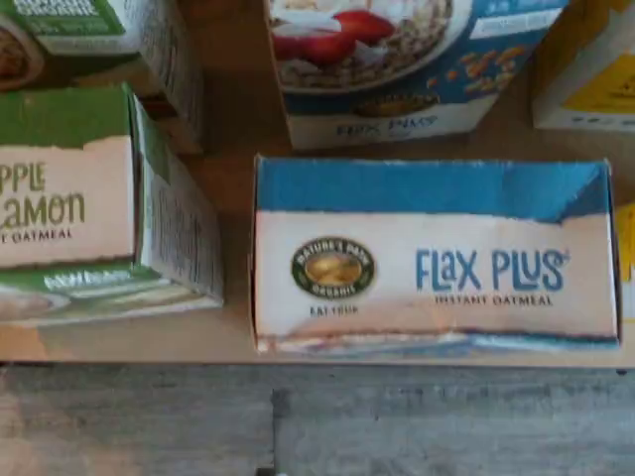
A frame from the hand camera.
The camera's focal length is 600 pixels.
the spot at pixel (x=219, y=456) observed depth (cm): 46.3
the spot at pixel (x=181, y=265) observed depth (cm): 26.2
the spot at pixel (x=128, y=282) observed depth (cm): 22.3
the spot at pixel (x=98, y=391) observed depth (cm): 46.8
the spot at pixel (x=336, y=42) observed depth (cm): 25.9
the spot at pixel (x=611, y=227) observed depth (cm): 20.7
